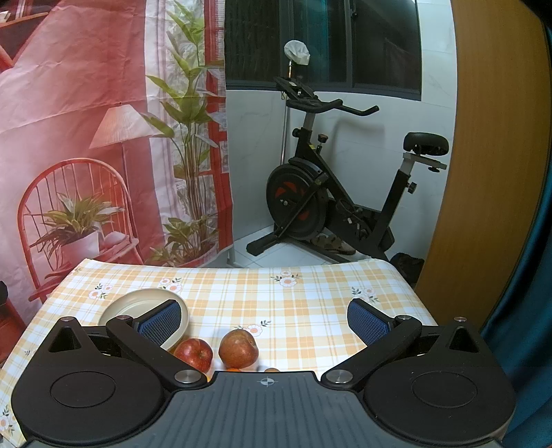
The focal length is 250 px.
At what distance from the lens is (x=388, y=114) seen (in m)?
1.16

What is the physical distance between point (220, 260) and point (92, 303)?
838 millimetres

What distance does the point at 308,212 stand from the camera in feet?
4.87

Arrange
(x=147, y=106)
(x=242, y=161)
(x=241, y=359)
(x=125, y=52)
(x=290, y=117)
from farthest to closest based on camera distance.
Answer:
(x=290, y=117) > (x=242, y=161) > (x=147, y=106) > (x=125, y=52) > (x=241, y=359)

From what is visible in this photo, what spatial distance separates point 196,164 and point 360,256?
1117mm

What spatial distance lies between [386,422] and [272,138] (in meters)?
1.78

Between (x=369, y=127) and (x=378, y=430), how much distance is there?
5.043ft

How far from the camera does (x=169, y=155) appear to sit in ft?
2.87

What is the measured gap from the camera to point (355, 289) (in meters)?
0.56

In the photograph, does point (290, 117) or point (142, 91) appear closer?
point (142, 91)

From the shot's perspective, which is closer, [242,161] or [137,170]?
[137,170]

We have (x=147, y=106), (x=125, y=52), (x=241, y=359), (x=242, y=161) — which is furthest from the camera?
(x=242, y=161)

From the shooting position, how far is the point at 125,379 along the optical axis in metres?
0.05

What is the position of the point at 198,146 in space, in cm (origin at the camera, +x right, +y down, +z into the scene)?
(-26.6, -37.9, 97.2)

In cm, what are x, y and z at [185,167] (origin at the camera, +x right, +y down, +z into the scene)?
(-31.2, -28.8, 95.5)

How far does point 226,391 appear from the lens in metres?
0.05

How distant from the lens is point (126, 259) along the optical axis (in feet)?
2.78

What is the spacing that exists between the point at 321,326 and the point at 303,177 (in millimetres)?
1072

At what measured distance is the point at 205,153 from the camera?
3.329ft

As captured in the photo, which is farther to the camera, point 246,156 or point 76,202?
point 246,156

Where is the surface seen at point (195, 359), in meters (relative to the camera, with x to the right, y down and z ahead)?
(-0.103, 0.180, 0.350)

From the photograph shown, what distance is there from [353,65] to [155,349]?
179.2cm

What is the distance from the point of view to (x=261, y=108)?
150.4cm
